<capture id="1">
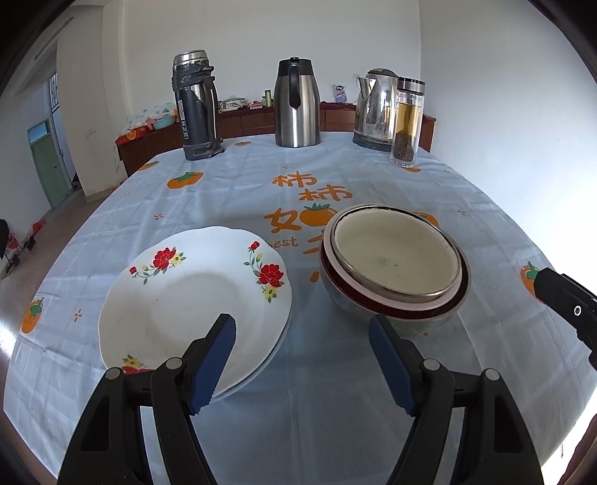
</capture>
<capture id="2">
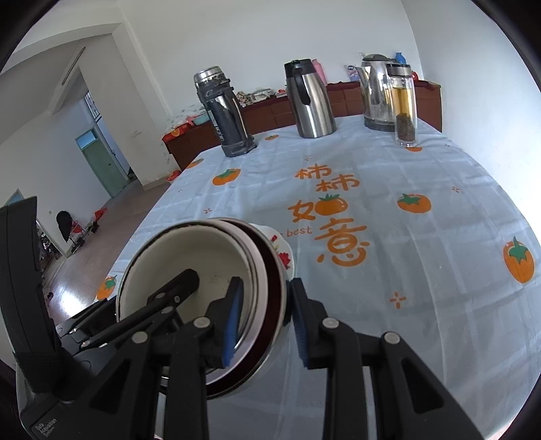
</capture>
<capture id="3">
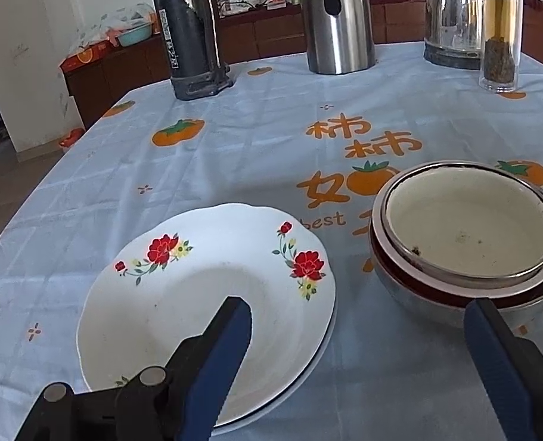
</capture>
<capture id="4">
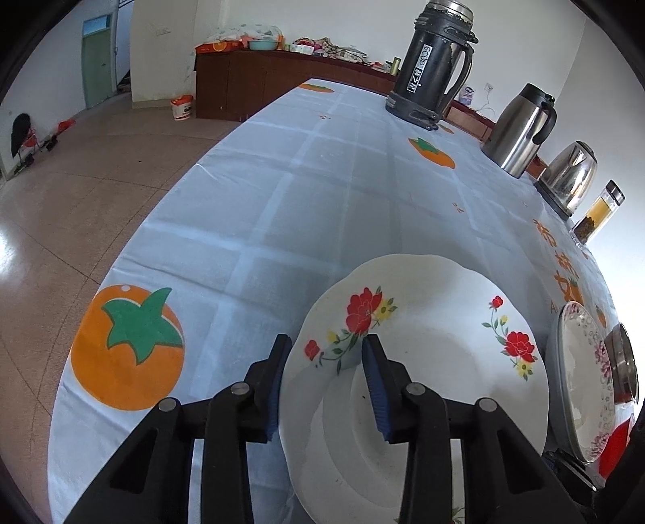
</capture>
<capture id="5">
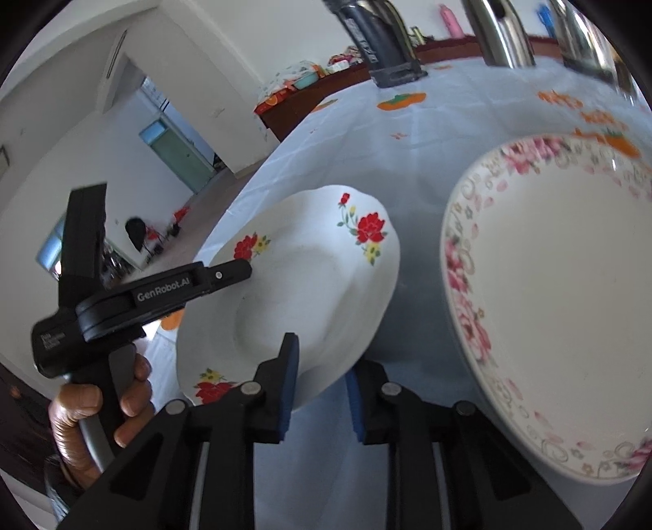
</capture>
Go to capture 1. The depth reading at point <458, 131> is 154 centimeters.
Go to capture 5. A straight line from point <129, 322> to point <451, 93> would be 46 centimeters long.
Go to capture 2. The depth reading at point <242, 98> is 222 centimeters.
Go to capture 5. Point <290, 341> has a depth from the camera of 11 centimeters.
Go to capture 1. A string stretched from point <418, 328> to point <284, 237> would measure 19 centimeters.
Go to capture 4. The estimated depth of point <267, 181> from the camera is 21 centimeters.
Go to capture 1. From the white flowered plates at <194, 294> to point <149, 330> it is 6 centimeters.
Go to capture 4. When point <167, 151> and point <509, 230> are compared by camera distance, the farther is point <167, 151>.
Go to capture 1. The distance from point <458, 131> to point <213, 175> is 224 centimeters.
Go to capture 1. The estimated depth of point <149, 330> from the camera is 17 centimeters.
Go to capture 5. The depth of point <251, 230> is 21 centimeters.
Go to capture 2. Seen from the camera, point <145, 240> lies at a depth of 48 centimeters.
